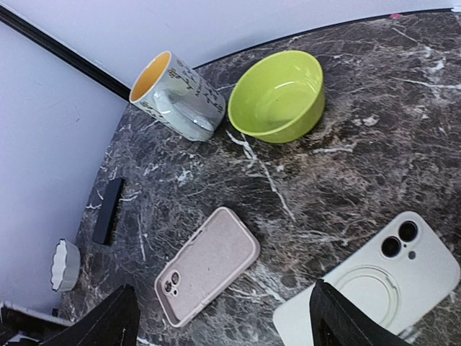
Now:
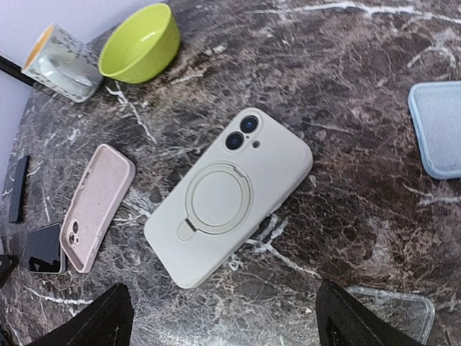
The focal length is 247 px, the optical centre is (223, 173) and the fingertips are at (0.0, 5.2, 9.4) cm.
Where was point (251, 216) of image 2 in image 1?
[393, 327]
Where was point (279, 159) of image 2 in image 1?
[431, 276]
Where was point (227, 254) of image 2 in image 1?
out of view
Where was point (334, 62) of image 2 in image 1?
out of view
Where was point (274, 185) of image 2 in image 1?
[421, 301]
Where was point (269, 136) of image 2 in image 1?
[425, 249]
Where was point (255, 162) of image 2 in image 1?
[408, 274]
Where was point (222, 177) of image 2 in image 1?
[373, 283]
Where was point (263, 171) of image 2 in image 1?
[415, 286]
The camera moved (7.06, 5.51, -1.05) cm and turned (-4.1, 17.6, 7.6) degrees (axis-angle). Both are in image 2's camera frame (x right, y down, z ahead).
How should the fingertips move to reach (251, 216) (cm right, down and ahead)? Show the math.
Match in image 1: (393, 327)
Lens distortion: too large to triangulate
Estimated depth ≈ 17.5 cm
Right of the camera = (x - centre x) · depth / focal length = (251 - 223) · 17.5 / 247 = 2.0 cm
Down from the camera = (y - centre y) · depth / focal length = (216 - 173) · 17.5 / 247 = 3.0 cm
Offset = (right, down, depth) - fingertips = (2.0, 3.0, 17.5) - (0.0, 5.2, 9.4) = (2.0, -2.2, 8.1) cm
If I closed now, would that point be between the fingertips? no
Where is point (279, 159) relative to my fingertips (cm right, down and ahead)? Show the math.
Match in image 1: (431, 276)
Lens distortion: too large to triangulate
Estimated depth ≈ 17.7 cm
Right of the camera = (x - centre x) · depth / focal length = (279 - 223) · 17.7 / 247 = 4.0 cm
Down from the camera = (y - centre y) · depth / focal length = (159 - 173) · 17.7 / 247 = -1.0 cm
Offset = (right, down, depth) - fingertips = (4.0, -1.0, 17.7) - (0.0, 5.2, 9.4) = (4.0, -6.2, 8.3) cm
If I closed now, would that point be between the fingertips? no
